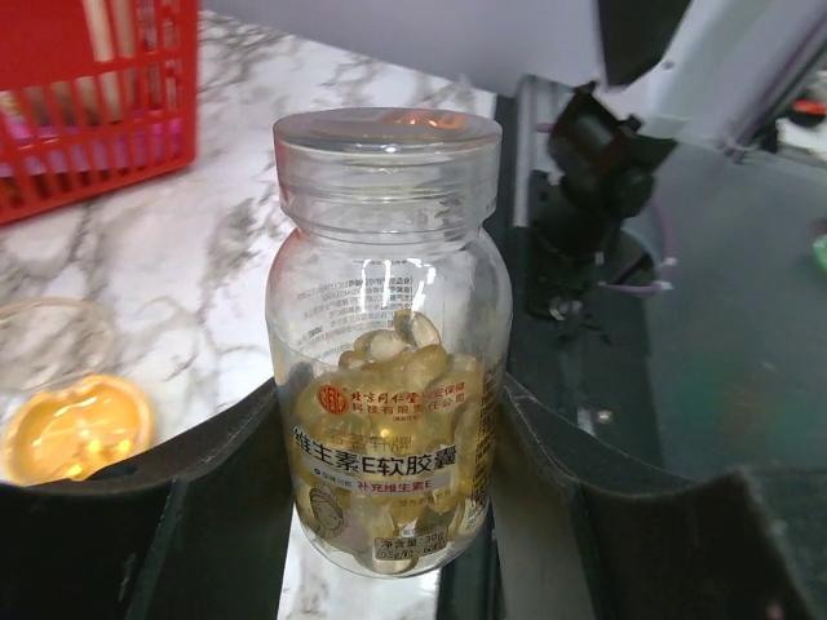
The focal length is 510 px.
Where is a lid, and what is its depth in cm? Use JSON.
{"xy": [411, 171], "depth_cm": 7.2}
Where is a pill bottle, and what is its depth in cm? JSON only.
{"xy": [389, 310], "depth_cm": 8.5}
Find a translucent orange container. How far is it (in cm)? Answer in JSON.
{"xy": [98, 87], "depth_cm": 33.4}
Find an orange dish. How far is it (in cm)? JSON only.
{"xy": [73, 432], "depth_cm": 29.4}
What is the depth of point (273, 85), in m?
0.551
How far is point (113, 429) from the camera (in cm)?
29.8
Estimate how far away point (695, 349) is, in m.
0.448
